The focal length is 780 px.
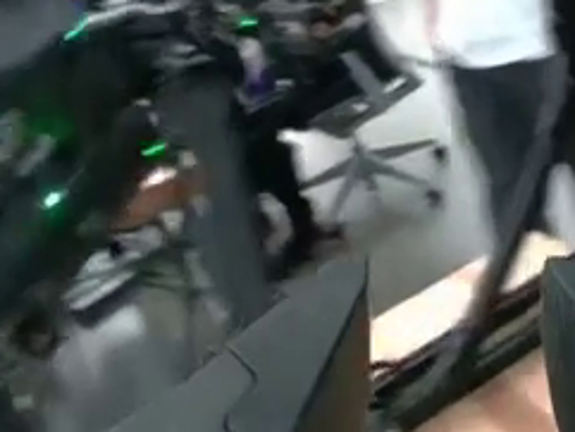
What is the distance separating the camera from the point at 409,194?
3.116m

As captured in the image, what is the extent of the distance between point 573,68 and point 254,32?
4.461 ft

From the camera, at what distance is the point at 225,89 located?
0.707 metres

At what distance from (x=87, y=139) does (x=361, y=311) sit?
0.341m

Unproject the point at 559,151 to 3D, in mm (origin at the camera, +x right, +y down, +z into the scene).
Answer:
(251, -59, 684)

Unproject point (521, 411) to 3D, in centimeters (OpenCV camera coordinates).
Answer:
(20.9, 17.5, 68.0)

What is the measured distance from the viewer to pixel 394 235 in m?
2.853

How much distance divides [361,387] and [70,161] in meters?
0.334

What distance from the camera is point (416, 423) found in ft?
2.337

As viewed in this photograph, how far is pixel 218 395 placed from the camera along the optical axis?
0.069m

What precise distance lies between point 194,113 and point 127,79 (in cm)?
26.1

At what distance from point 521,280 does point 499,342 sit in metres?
0.105

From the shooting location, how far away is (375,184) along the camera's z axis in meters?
3.299

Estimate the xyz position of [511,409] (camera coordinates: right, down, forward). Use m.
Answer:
(0.203, 0.174, 0.688)

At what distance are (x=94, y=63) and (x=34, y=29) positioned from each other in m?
0.035

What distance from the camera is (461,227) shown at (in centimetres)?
272.5

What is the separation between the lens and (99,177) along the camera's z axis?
1.357 ft

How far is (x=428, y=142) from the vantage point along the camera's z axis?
10.964 ft
